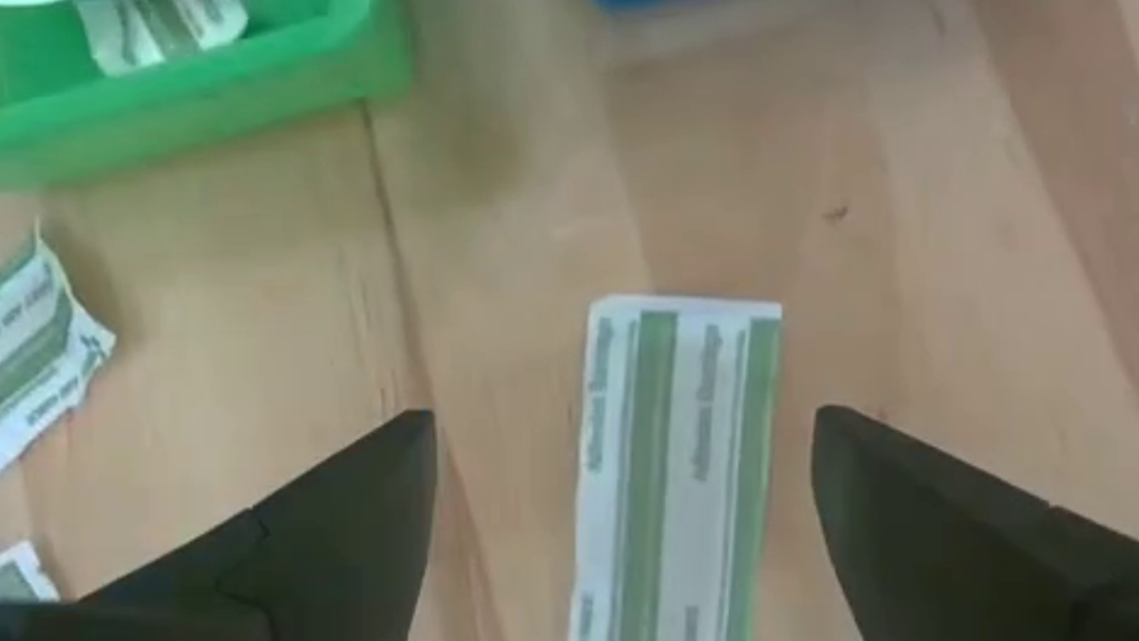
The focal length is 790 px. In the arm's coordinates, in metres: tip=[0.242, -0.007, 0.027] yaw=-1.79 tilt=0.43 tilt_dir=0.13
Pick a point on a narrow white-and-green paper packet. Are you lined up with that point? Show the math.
Narrow white-and-green paper packet: at (676, 501)
Going straight down, the gripper lands at: (650, 414)
Offset right in the image ≈ 0.005 m
Offset up in the image ≈ -0.016 m
Image right, in the arm's axes = (cos(yaw), sin(yaw)) = (cos(-1.79), sin(-1.79)) = (-0.217, -0.976)
Image up, in the arm's axes = (-sin(yaw), cos(yaw)) = (0.976, -0.217)
Move = offset right * image right + offset up * image up = 0.005 * (-0.217, -0.976) + (-0.016) * (0.976, -0.217) = (-0.017, -0.001) m
New position = tip + move = (0.242, -0.007) + (-0.017, -0.001) = (0.225, -0.008) m
Distance to move = sqrt((-0.017)^2 + (-0.001)^2) = 0.017 m
Lined up (within 0.02 m)? 0.017 < 0.02, so yes
